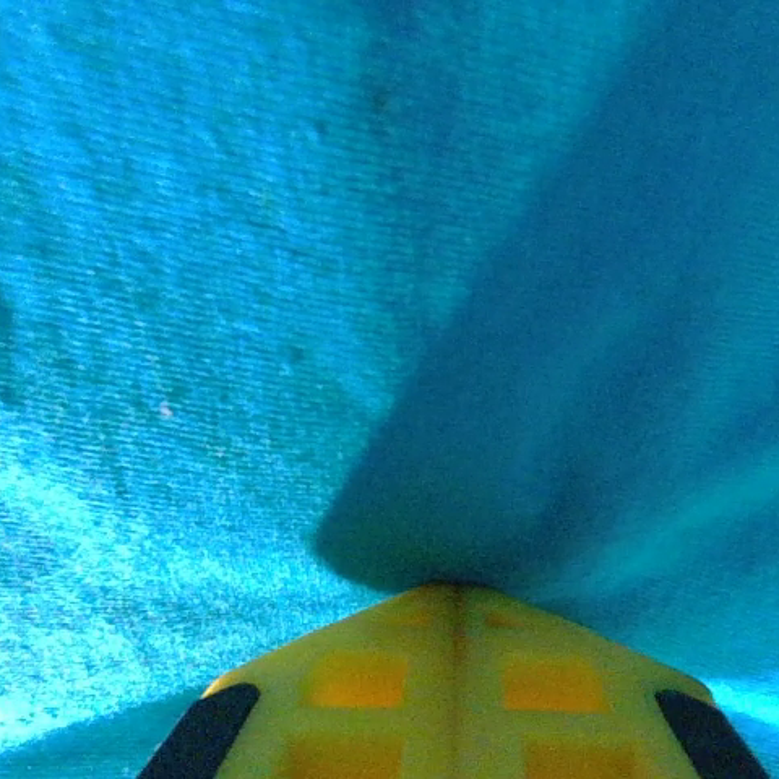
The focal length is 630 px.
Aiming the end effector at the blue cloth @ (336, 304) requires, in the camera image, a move up.
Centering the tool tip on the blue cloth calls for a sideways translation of 0.5 inches left.
